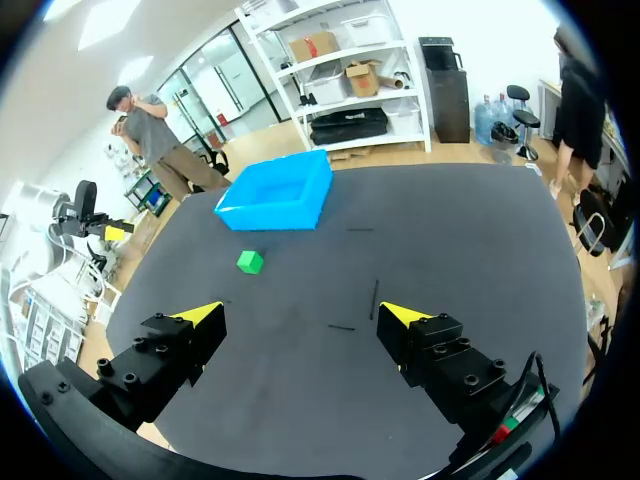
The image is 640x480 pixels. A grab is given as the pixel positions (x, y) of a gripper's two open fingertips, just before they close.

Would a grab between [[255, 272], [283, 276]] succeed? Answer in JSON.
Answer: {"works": false, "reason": "finger_hits_object"}

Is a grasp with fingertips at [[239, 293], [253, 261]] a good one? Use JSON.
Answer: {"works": false, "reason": "finger_hits_object"}

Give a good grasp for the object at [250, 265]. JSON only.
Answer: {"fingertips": [[249, 281], [262, 250]]}

